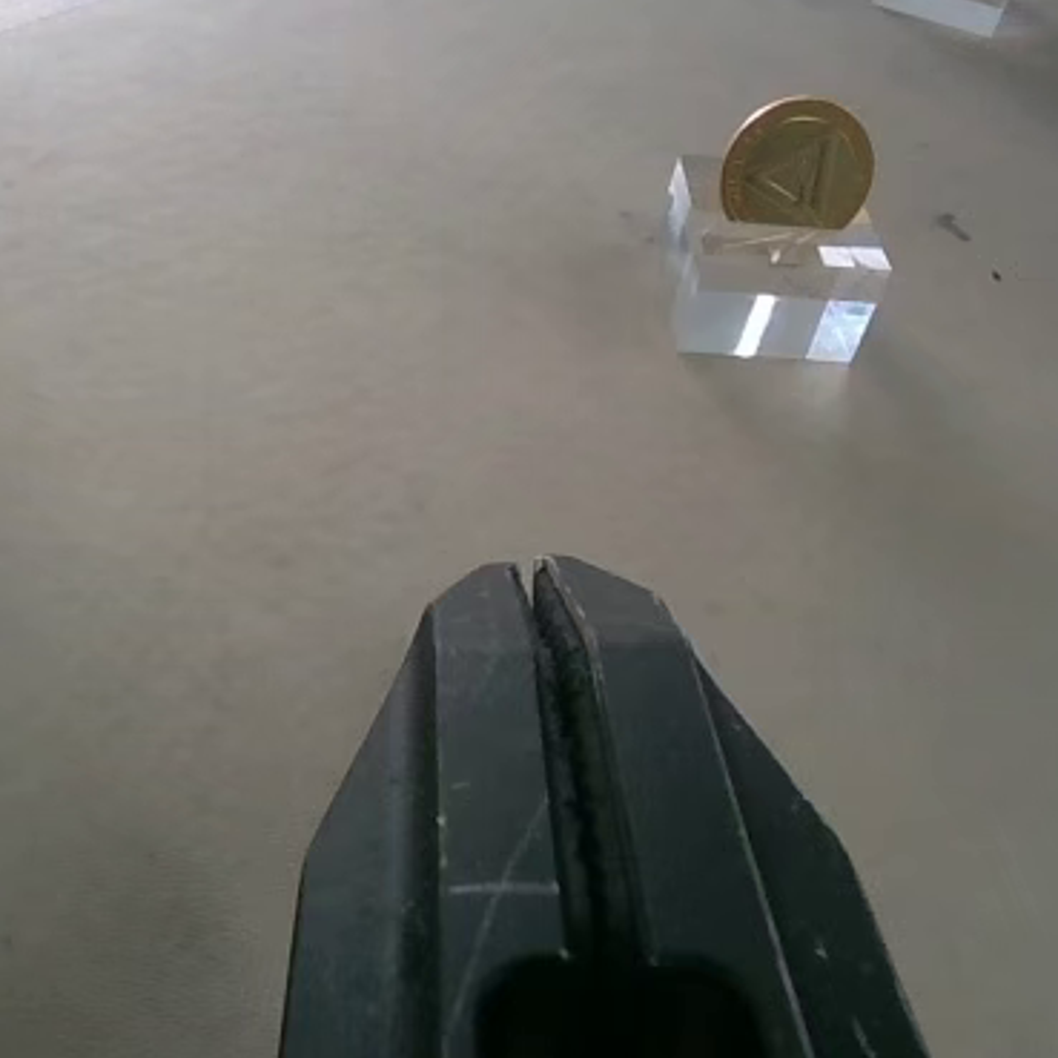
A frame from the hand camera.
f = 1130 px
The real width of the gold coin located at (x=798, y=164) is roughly 2.6 cm.
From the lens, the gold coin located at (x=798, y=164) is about 19.7 cm away.
